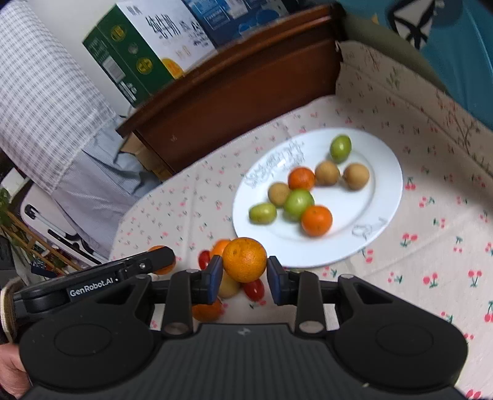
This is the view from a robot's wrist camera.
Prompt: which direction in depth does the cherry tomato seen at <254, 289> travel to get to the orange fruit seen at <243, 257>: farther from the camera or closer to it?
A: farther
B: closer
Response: B

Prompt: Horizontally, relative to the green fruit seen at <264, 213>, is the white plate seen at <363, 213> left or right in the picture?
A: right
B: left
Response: A

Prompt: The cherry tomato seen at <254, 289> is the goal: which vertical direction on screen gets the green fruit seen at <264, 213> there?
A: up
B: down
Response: B

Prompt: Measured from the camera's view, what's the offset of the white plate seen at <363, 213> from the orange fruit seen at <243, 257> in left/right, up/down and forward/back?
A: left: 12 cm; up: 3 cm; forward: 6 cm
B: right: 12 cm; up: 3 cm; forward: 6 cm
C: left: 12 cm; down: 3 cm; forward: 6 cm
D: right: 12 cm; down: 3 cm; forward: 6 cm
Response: B

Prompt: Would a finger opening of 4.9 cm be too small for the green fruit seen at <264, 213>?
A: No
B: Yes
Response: A

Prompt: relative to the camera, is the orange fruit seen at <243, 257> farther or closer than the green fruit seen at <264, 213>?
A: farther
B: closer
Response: B

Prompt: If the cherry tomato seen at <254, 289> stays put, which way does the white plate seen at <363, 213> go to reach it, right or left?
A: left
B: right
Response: A

